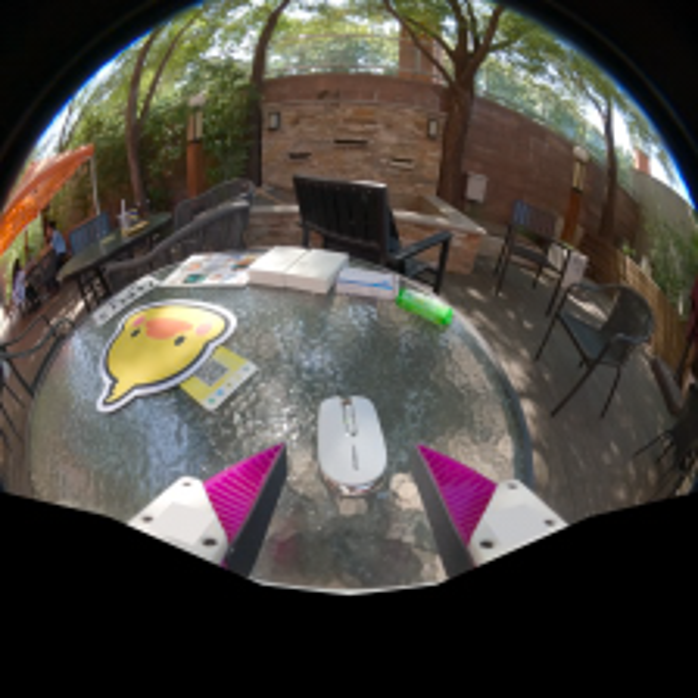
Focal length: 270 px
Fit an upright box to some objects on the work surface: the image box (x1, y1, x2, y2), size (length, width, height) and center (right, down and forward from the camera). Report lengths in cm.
white computer mouse: [318, 396, 386, 495], [9.7, 5.5, 2.0], [0.2, 8.4, 23.3] cm

